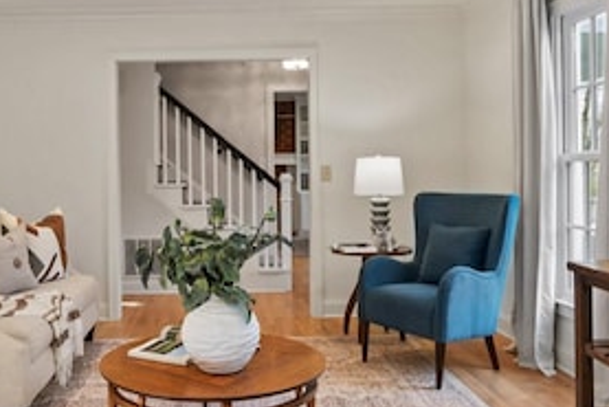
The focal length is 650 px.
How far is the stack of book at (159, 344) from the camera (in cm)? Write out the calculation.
Edges: (127, 351), (188, 359)
Real size ≈ 26.5 cm
Size in pixels = √((188 − 127)² + (359 − 351)²) = 62 px
Depth = focal length × real size / size in pixels = 650 × 26.5 / 62 = 277.8 cm
